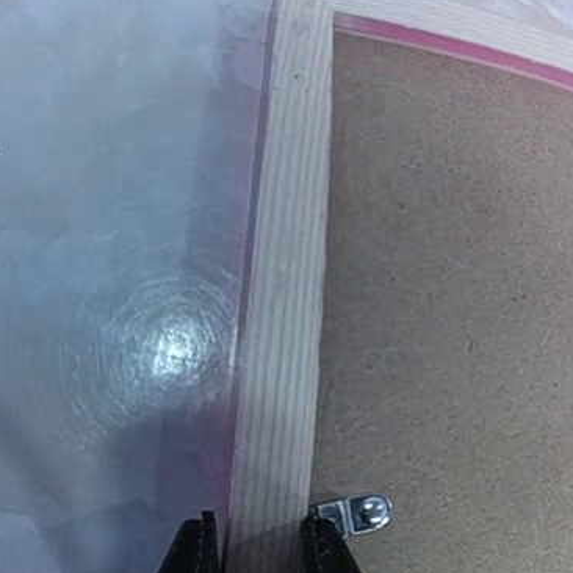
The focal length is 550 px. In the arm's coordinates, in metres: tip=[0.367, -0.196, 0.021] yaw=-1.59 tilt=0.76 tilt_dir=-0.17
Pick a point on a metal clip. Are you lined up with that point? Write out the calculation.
Metal clip: at (363, 514)
Where the gripper would land if lowered vertically: (251, 537)
Error right in the image ≈ 0.024 m
Error up in the image ≈ 0.002 m
Image right, in the arm's axes = (cos(yaw), sin(yaw)) = (cos(-1.59), sin(-1.59)) = (-0.019, -1.000)
Image up, in the arm's axes = (-sin(yaw), cos(yaw)) = (1.000, -0.019)
Move = error right × image right + error up × image up = 0.024 × (-0.019, -1.000) + 0.002 × (1.000, -0.019) = (0.002, -0.024) m
Goal = tip + move = (0.367, -0.196) + (0.002, -0.024) = (0.369, -0.220) m
Distance to move = √(0.002² + (-0.024)²) = 0.024 m
Lined up (within 0.02 m)? 0.024 ≥ 0.02, so no
